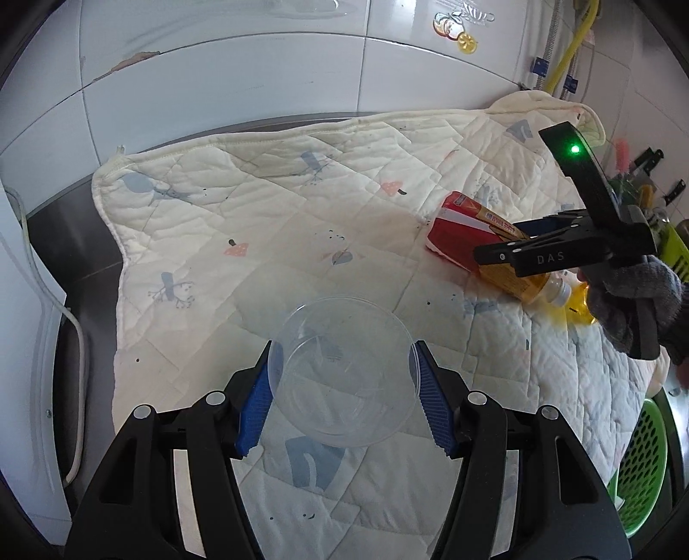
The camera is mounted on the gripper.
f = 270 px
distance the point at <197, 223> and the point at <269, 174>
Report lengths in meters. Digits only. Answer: 0.099
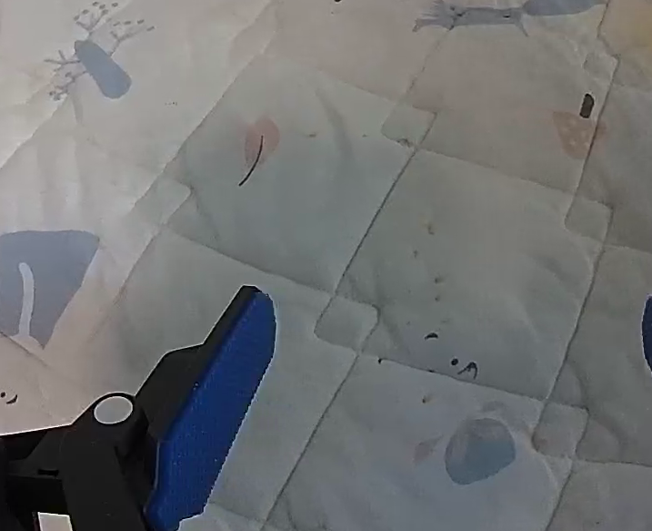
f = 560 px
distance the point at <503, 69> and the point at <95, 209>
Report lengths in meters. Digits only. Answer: 0.169
